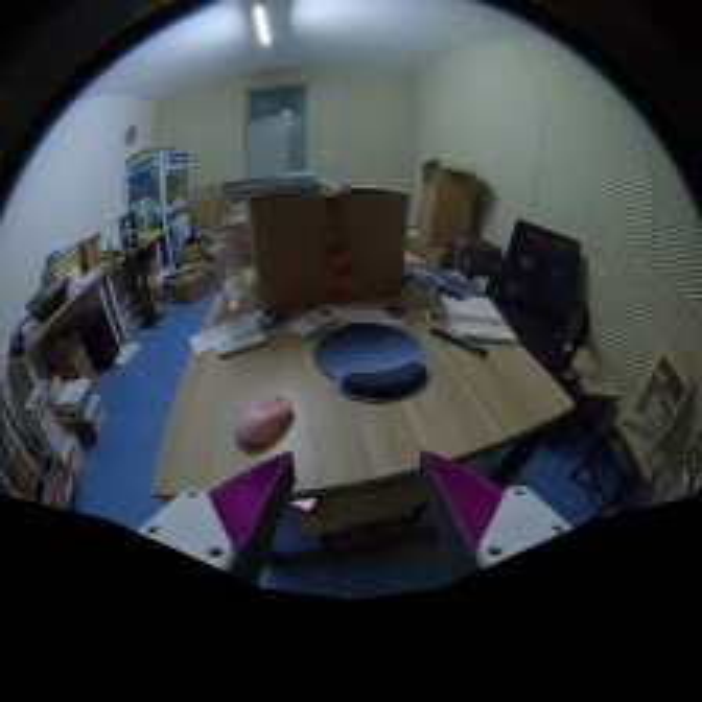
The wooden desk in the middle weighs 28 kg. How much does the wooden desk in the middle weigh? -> 28 kg
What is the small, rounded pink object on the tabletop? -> a computer mouse
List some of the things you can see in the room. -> desk, cardboard boxes, chair, shelves, door, ceiling light
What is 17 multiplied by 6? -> 102
please estimate depth for the round dark mouse mat at (371, 361)
I need it in cm. Roughly is fine. Reply in plain English. -> The camera's distance to the round dark mouse mat at (371, 361) comes out to 55 cm.
Compute the depth of the spot at (534, 277) in camera coordinates. I need it in cm. Roughly is fine. Reply in plain English. -> The spot at (534, 277) is at a depth of 132 cm.
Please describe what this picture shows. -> A wide-angle view of a cluttered office with a wooden desk in the middle, boxes and shelves around it, a blue floor, and two gripper fingers with purple pads in front.
